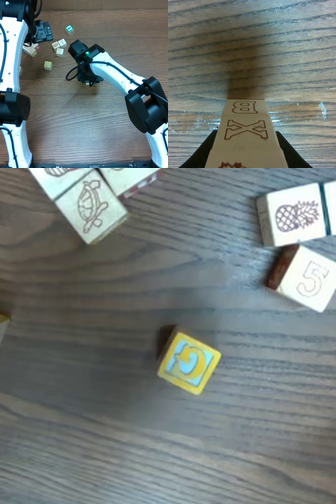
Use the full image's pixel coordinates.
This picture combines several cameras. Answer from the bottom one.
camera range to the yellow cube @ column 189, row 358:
265 mm
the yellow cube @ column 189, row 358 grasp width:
30 mm
